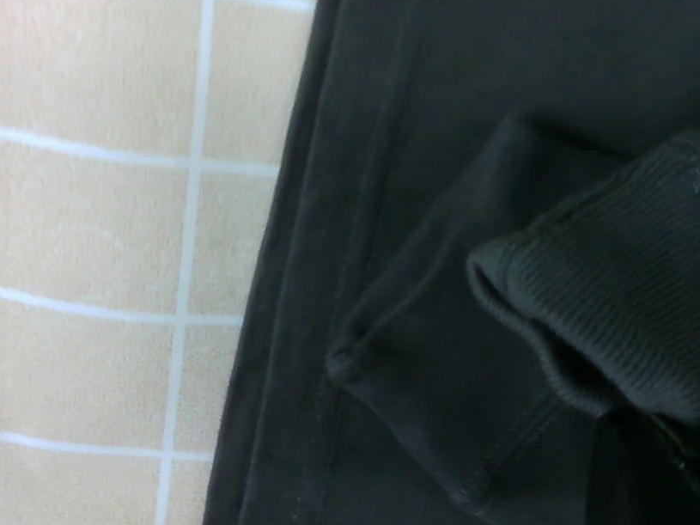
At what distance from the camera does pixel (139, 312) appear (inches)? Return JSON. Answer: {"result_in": 7.5}
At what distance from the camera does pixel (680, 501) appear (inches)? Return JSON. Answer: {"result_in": 3.6}
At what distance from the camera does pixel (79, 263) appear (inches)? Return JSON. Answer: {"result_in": 7.4}
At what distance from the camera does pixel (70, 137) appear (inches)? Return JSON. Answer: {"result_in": 7.0}
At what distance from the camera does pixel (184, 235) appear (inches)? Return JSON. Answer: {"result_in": 7.4}
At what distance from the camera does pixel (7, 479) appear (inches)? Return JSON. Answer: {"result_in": 7.9}
